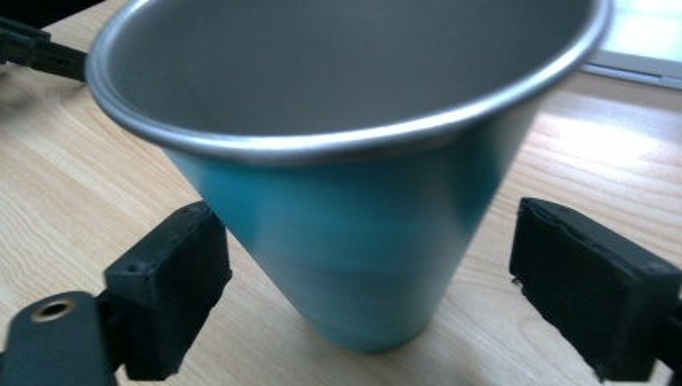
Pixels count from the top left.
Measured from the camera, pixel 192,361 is 13 cm away.
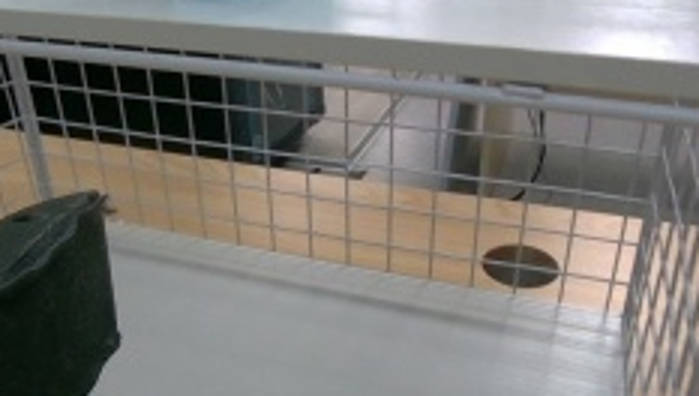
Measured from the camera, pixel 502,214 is 48 cm away.
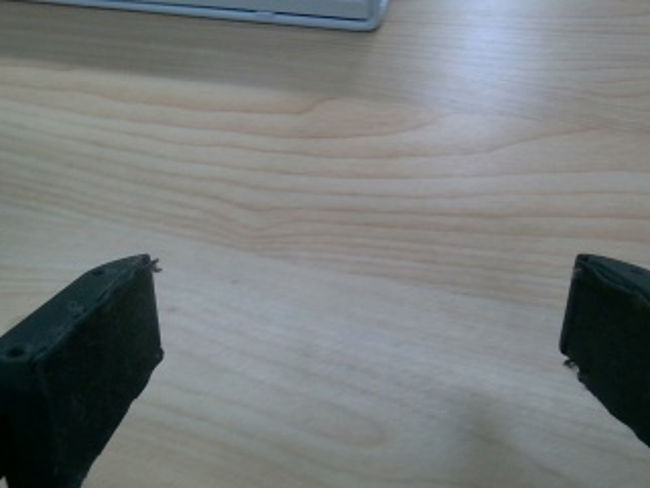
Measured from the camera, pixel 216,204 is 17 cm away.
